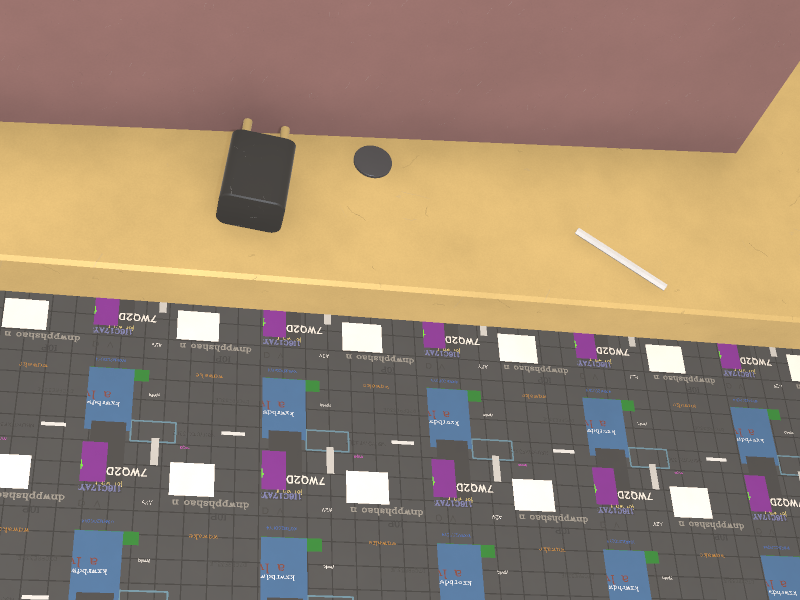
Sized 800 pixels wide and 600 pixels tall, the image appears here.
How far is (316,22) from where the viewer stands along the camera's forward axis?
1.963 ft

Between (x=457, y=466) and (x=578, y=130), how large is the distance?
77.0 centimetres

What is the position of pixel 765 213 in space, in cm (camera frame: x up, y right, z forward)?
(4.7, 20.0, 70.8)

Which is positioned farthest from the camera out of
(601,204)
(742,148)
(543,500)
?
(543,500)

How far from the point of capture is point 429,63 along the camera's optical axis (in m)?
0.632

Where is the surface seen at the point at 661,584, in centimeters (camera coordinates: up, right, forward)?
(-30.5, 28.1, 139.0)

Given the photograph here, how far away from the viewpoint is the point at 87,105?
2.061ft

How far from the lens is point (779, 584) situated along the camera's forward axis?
142.1 centimetres

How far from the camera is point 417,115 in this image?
2.182 ft

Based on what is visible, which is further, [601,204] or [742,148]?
[742,148]

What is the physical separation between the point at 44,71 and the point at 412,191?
0.189 meters

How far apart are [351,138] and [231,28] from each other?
0.335 ft

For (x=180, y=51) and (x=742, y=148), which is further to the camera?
(x=742, y=148)

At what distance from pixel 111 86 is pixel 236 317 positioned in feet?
2.766

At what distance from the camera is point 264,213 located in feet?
2.023

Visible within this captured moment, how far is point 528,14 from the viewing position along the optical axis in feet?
2.004

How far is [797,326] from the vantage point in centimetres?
67.8
